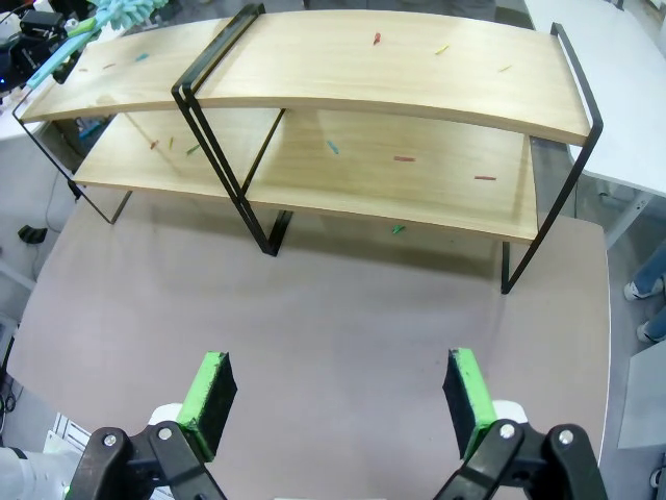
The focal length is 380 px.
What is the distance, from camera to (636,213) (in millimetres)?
800

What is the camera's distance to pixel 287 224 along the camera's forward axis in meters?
0.67

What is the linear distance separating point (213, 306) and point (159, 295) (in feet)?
0.39

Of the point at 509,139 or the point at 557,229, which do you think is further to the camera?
the point at 557,229

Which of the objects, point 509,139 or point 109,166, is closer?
point 509,139

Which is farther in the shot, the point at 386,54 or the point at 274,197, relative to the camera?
the point at 274,197

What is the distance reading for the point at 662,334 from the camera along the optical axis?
104.1 cm

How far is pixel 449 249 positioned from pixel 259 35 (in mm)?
432

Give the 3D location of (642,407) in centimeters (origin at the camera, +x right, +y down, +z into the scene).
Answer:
(106.4, 52.6, 93.5)

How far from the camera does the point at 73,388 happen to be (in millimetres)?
555

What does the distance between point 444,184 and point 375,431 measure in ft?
1.14

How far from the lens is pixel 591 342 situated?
496 mm

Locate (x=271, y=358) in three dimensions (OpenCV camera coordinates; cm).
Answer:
(-10.2, 15.4, 55.4)

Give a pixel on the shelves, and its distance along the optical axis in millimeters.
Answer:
(395,74), 324 millimeters

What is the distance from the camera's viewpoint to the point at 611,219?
1.50 metres

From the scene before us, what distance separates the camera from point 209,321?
595 millimetres

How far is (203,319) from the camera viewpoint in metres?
0.60

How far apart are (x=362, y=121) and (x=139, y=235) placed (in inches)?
19.60
